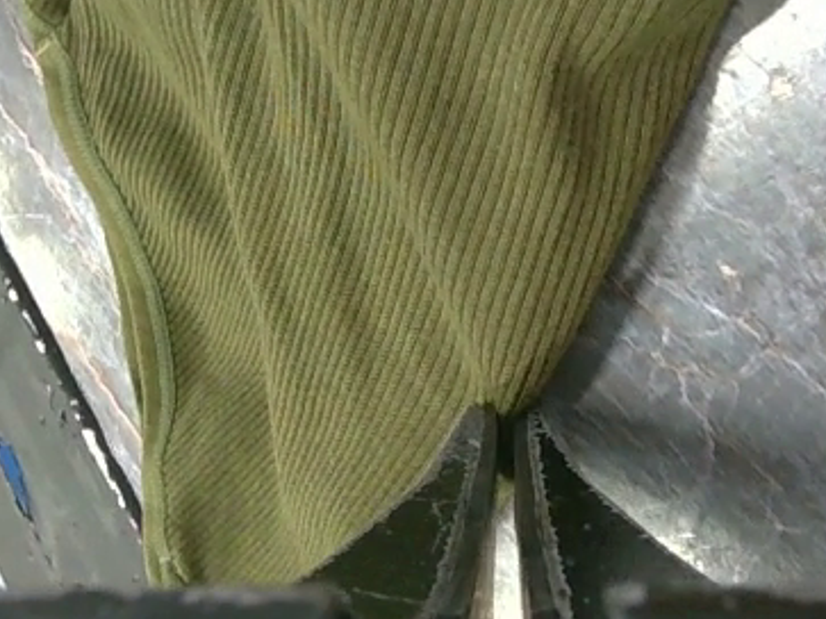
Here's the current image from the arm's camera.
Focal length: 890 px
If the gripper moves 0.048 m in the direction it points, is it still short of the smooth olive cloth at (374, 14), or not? No.
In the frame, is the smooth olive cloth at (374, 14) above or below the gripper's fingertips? Above.
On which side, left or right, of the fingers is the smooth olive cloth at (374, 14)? Left.
